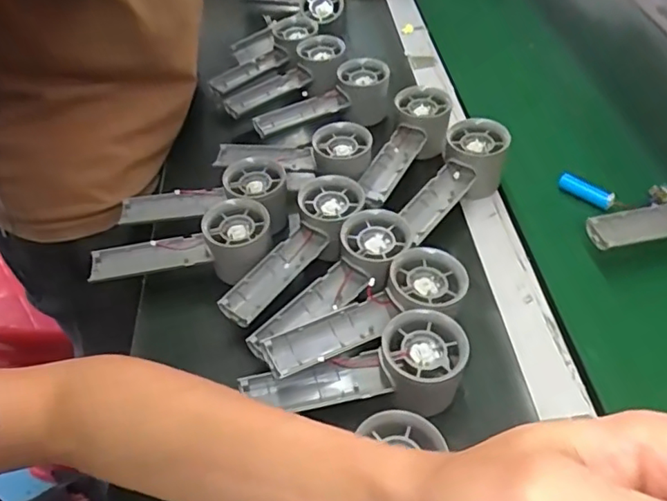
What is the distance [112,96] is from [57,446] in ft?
1.125

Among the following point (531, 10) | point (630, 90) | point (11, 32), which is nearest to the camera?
point (11, 32)

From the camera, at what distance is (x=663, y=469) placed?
15.7cm

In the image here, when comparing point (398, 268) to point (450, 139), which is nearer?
point (398, 268)

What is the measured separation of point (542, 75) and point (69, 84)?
3.155 ft

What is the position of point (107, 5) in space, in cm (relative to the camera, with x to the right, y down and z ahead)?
(-18.6, -20.1, 44.0)

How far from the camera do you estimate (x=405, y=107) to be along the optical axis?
1.870 ft

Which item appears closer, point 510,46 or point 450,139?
point 450,139

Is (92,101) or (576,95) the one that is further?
(576,95)

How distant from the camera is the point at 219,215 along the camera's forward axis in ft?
1.531

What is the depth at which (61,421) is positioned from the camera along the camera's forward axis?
278 mm

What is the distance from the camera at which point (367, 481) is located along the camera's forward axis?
208mm

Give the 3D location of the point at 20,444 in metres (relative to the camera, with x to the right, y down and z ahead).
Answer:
(-0.163, 0.101, 0.276)

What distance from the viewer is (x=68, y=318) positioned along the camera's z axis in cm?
58.2

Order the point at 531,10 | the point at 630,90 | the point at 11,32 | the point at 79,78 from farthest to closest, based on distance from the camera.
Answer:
1. the point at 630,90
2. the point at 531,10
3. the point at 79,78
4. the point at 11,32

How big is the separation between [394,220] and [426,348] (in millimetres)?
120

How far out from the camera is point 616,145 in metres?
1.248

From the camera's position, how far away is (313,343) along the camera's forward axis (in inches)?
15.79

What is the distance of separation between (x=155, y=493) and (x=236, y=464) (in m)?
0.085

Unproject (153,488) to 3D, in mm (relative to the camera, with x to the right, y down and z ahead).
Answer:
(-99, 130, 294)

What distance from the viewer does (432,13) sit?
37.23 inches

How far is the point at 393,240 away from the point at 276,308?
109mm

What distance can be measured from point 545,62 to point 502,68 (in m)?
0.090
